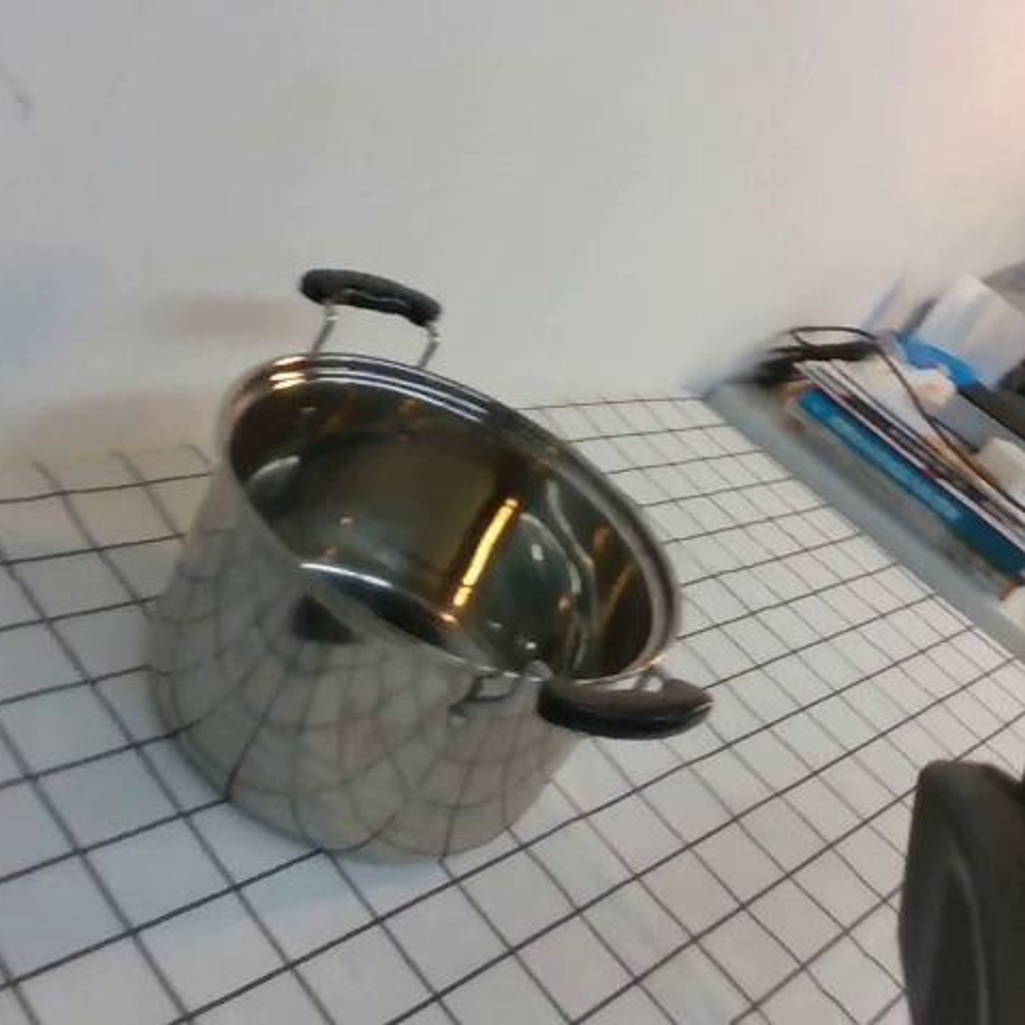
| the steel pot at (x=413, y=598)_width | 234 mm |
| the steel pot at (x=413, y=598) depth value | 668 mm |
